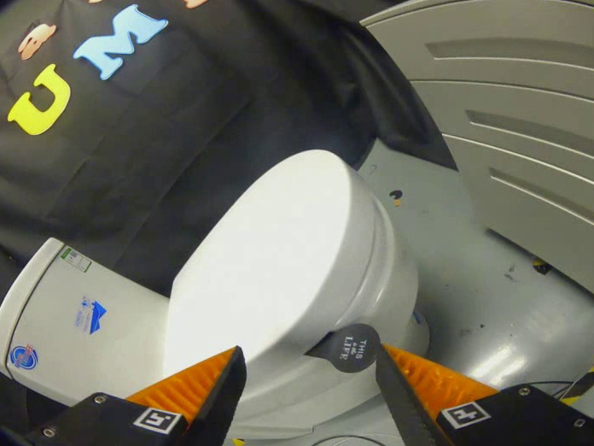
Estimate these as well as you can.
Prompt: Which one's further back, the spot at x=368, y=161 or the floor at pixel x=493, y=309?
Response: The more distant is the spot at x=368, y=161.

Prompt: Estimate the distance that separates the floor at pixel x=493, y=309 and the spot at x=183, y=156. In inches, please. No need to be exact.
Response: Around 41 inches.

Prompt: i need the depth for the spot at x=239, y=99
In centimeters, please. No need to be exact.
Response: Close to 92 centimeters.

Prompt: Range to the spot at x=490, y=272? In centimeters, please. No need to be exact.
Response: Approximately 46 centimeters.

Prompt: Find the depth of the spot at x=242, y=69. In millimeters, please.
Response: Depth: 883 millimeters.

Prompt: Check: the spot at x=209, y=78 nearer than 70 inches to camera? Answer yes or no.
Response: Yes

